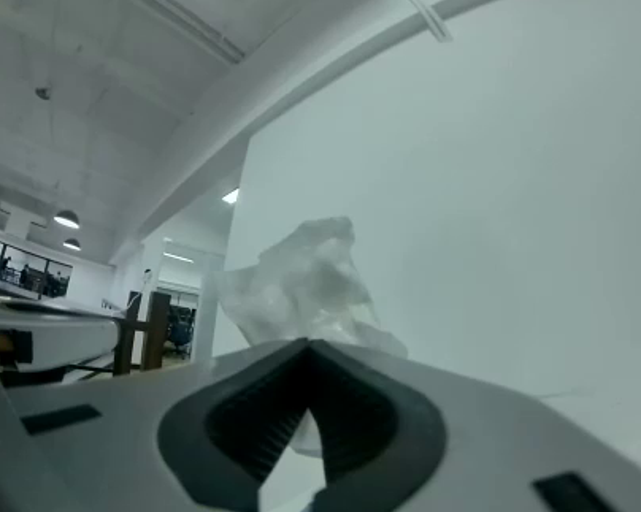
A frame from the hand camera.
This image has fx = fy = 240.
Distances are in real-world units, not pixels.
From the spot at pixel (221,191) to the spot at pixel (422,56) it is 372 centimeters.
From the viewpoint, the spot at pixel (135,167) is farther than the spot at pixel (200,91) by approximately 135 centimeters.
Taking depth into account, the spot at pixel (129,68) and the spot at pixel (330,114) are 301 centimeters apart.
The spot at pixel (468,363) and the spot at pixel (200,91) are 339 centimeters apart.
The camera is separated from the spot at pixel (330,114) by 81 centimeters.
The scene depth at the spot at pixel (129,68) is 182 centimeters.
